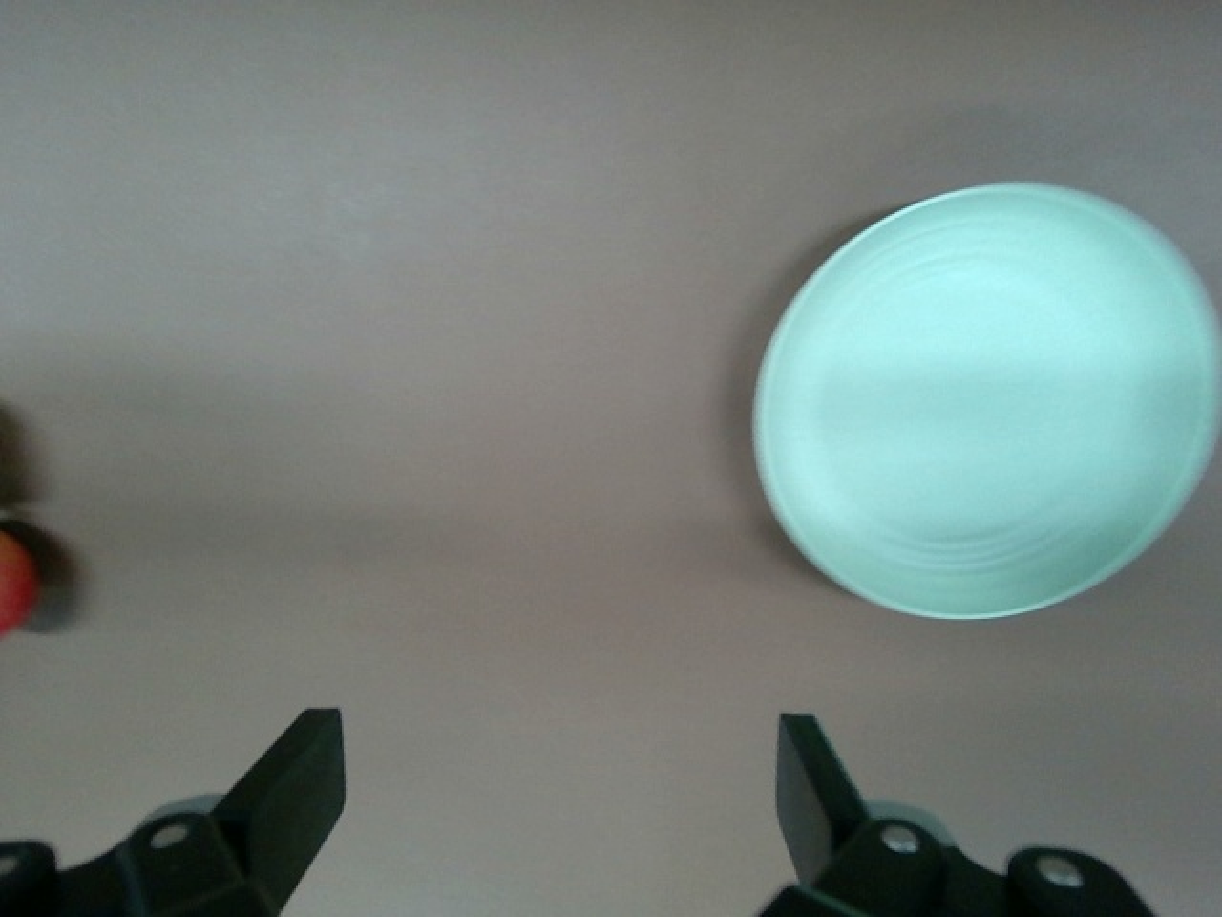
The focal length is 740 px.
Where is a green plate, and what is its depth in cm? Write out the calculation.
Position in the image: (990, 400)
Opposite edges: (987, 186), (987, 618)
Size in the image = 618 - 186 = 432 px
True size ≈ 22.5 cm
Depth = focal length · true size / size in the image = 740 · 22.5 / 432 = 38.5 cm
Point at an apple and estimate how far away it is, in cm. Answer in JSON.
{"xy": [14, 575], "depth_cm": 45.2}
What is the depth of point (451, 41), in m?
0.381
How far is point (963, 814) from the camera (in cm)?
44.9
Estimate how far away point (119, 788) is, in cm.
51.9
